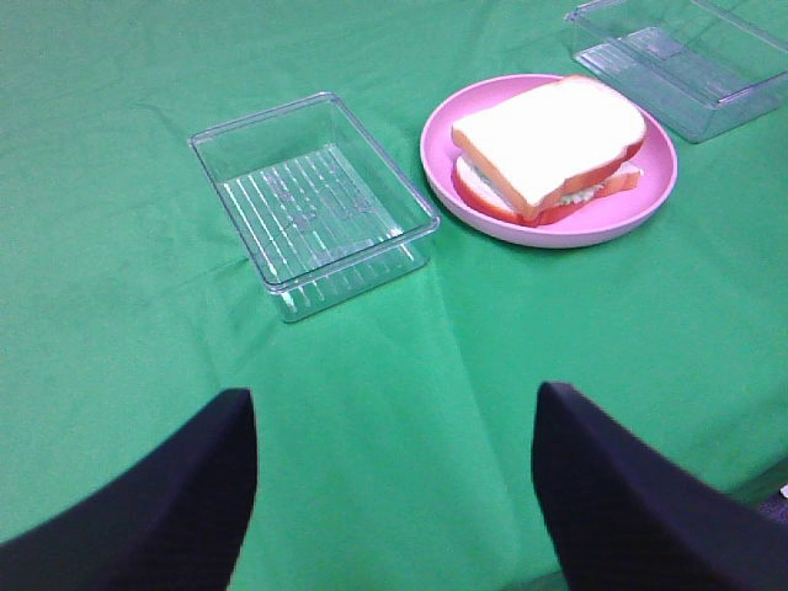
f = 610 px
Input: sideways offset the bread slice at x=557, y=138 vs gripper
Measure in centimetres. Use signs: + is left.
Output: -13.9
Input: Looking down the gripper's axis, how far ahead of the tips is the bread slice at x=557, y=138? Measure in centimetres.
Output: 39.4
